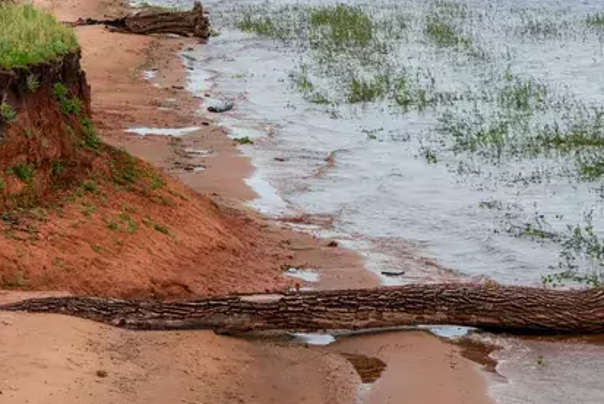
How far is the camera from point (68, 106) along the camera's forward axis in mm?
16169

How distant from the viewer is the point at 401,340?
559 inches

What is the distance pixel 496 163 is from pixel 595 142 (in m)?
2.51

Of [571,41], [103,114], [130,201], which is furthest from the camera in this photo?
[571,41]

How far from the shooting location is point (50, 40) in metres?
16.8

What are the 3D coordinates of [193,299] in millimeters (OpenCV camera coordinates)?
(-1146, 1036, 14208)

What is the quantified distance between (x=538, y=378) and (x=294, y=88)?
21414mm

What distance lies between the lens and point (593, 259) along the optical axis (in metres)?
17.9

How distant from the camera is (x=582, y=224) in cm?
1999

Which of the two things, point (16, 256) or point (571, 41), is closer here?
point (16, 256)

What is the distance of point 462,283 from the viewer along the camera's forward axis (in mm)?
15767

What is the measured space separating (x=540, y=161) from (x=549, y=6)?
133 feet

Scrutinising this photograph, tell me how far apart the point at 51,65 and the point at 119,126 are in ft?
30.1

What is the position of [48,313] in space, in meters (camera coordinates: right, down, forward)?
(-2.35, 1.04, 12.54)

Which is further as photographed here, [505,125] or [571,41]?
[571,41]

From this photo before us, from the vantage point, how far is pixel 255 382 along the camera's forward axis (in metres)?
12.6

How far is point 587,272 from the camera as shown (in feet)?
56.8

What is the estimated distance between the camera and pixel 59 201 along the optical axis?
603 inches

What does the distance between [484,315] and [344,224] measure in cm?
533

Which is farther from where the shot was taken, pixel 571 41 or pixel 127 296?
pixel 571 41

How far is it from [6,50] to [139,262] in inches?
115

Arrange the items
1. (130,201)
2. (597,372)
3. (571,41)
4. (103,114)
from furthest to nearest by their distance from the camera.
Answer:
1. (571,41)
2. (103,114)
3. (130,201)
4. (597,372)

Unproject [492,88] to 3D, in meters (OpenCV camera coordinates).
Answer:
(4.98, -2.97, 34.49)
